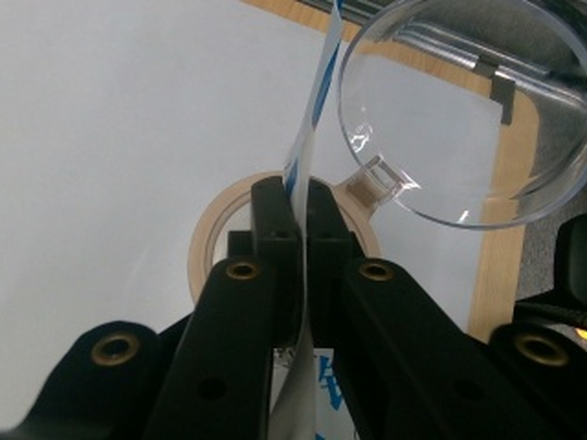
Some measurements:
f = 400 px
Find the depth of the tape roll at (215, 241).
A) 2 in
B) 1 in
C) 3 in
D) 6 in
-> D
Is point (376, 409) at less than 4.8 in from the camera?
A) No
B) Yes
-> B
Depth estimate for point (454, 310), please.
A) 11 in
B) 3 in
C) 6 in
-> A
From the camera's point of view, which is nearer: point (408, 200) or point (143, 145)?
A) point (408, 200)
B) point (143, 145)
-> A
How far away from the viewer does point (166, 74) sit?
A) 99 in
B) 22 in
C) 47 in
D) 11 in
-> D
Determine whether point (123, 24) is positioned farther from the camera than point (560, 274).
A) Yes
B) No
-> B
